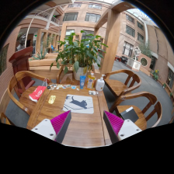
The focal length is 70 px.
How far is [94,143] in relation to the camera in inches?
12.58

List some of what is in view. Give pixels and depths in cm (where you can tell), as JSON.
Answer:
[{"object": "large potted plant", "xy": [78, 50]}, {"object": "white bottle", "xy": [100, 83], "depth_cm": 73.9}, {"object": "white mouse mat", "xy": [81, 105], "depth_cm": 58.8}, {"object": "red packet", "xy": [37, 93], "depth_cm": 76.6}, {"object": "wooden table", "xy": [81, 124], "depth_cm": 43.5}]

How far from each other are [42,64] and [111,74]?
2.294 meters

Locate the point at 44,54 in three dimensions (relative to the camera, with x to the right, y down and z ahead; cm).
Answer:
(-197.3, -152.4, 241.6)

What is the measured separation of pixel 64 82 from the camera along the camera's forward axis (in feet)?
3.737

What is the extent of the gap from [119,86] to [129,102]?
0.728 meters

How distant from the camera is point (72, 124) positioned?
0.423 metres

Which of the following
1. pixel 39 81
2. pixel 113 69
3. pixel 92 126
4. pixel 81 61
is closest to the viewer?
pixel 92 126

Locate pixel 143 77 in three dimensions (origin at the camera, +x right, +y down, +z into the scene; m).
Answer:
(4.448, -0.750, 3.919)

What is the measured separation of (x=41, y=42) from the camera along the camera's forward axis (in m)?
3.745

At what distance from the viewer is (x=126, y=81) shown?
1.420 m

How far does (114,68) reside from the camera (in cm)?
382.1

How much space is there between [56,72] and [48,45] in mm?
5204

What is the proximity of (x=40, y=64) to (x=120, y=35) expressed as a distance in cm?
786.8

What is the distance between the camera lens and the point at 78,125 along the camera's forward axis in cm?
42.5

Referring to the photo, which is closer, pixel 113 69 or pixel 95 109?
pixel 95 109

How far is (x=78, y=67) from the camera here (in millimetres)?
921

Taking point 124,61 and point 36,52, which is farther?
point 124,61
